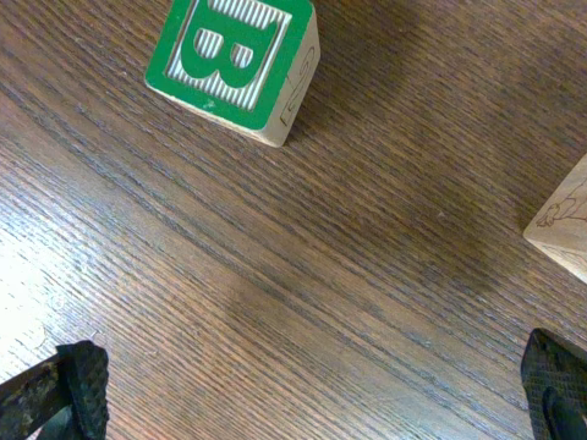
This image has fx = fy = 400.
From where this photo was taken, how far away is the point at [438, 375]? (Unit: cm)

11.6 cm.

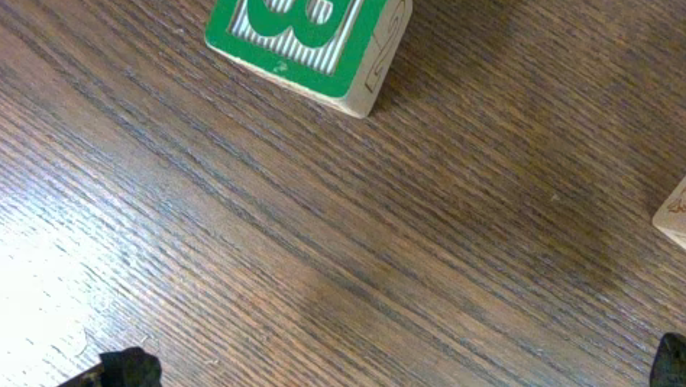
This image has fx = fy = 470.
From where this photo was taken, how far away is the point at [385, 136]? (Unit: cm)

11.7 cm.

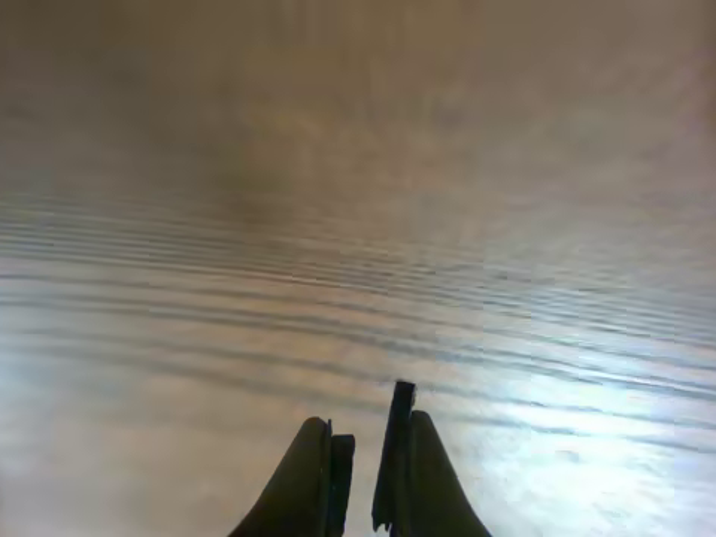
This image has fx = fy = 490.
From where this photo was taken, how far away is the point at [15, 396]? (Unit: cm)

14.4 cm.

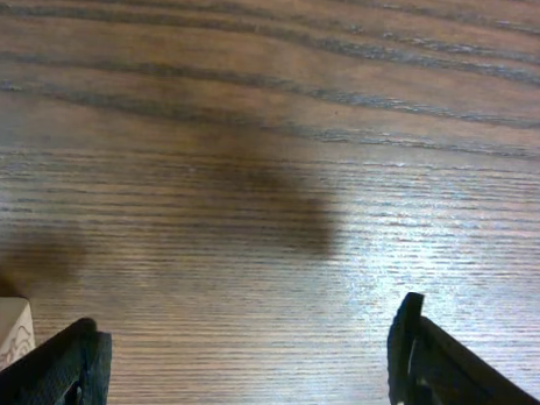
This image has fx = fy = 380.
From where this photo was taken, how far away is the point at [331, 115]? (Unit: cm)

9.8 cm.

